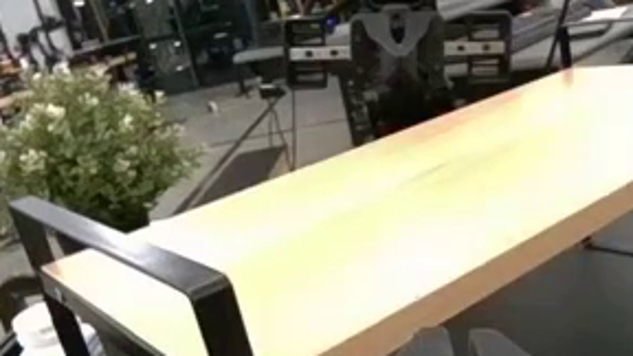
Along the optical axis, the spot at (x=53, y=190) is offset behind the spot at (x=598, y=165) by 31.9 centimetres.
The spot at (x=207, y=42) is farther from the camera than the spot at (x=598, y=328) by 452.5 centimetres.
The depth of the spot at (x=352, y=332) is 20.5 centimetres.
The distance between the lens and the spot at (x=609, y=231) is 58.4 centimetres.
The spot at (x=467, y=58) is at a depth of 59.1 centimetres.
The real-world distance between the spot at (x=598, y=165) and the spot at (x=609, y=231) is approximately 31.1 centimetres.
